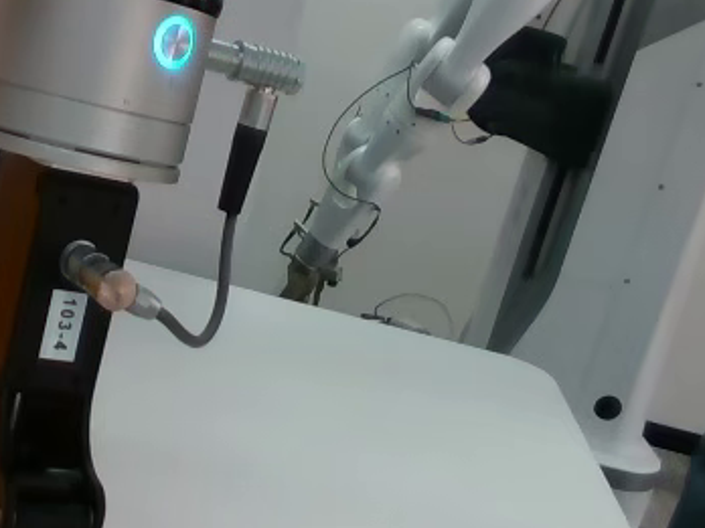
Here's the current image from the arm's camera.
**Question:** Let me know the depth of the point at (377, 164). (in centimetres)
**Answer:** The point at (377, 164) sits about 189.9 cm away.

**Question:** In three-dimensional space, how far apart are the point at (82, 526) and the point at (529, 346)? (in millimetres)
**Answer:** They're about 1836 mm apart.

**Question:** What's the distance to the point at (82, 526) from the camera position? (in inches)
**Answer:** The point at (82, 526) sits about 10.9 in away.

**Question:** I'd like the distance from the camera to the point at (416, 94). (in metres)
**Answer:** Depth: 1.873 m.

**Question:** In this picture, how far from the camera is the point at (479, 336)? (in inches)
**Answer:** Roughly 85.4 in.

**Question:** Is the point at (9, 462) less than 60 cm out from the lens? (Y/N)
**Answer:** Y

